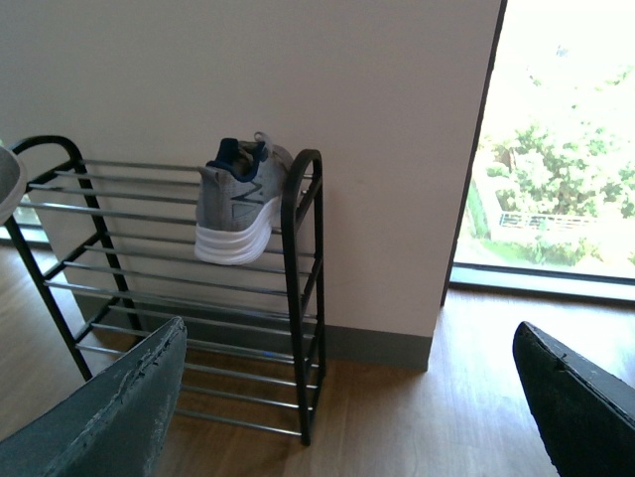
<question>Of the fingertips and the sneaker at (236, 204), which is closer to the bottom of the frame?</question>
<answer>the fingertips</answer>
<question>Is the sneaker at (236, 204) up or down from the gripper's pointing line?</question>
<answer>down</answer>
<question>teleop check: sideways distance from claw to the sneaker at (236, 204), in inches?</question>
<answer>4.2 in left</answer>
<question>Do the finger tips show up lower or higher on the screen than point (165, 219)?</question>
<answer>lower</answer>
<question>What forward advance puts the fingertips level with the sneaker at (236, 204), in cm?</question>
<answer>36.1 cm</answer>
